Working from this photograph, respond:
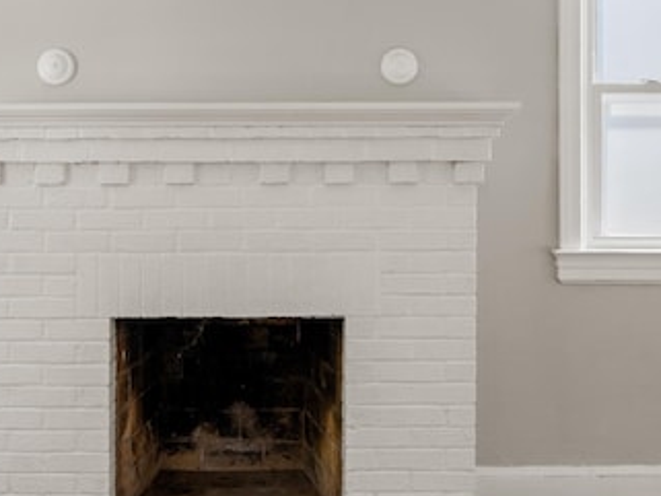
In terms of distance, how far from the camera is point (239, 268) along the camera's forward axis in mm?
2998

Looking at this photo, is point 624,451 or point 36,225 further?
point 624,451

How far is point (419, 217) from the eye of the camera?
10.1ft

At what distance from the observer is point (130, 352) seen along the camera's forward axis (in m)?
3.21

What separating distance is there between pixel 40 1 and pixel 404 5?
49.4 inches

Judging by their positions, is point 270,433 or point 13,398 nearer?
point 13,398

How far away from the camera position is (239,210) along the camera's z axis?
9.78 ft

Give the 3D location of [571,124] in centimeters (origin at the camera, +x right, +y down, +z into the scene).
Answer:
(82, -43, 333)

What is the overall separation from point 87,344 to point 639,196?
198cm

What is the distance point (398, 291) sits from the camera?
10.1ft

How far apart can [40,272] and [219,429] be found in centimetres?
100

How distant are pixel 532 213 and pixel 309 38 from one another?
3.20ft

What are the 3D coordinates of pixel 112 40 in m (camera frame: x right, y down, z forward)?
(-0.74, -0.71, 3.10)

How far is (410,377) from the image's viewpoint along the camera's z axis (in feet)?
10.2

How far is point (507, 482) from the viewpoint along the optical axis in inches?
135

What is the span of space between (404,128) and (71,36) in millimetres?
1169

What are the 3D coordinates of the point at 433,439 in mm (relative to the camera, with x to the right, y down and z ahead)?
(317, 602, 3142)

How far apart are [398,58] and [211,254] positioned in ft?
3.05

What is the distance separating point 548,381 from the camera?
11.3 feet

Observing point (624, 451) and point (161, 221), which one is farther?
point (624, 451)

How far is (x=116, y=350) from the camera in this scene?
3.04 meters
